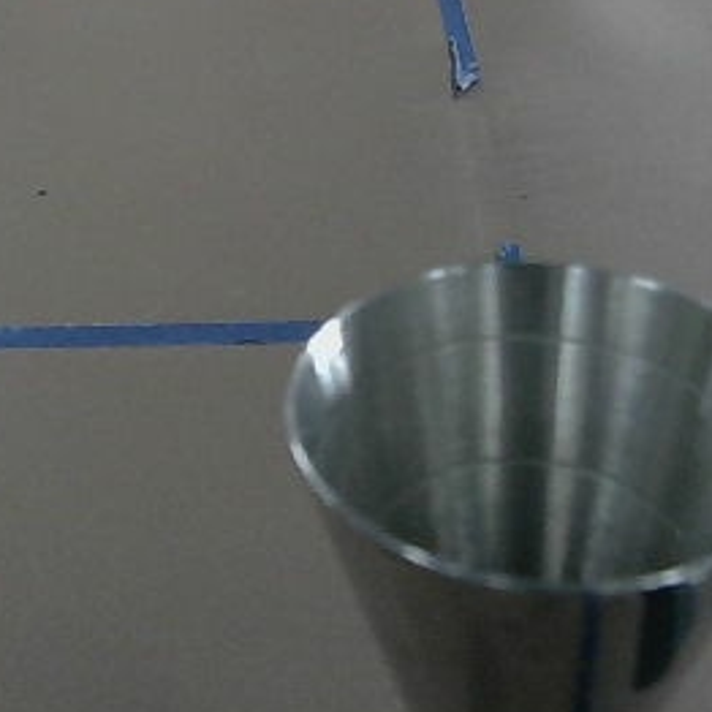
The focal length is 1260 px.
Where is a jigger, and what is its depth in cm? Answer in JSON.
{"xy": [555, 460], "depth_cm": 14.1}
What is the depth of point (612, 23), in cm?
52.4
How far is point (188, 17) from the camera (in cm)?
55.4
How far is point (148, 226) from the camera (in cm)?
39.0
